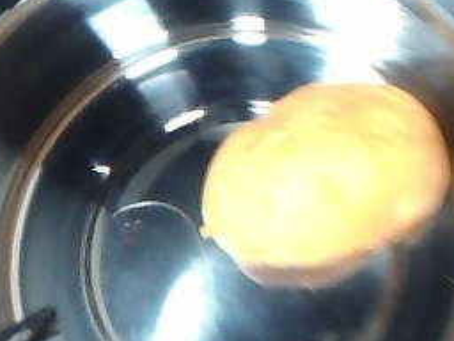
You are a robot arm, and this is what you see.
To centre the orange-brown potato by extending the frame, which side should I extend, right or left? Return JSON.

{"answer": "right"}

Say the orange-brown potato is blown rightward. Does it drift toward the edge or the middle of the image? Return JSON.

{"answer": "the edge"}

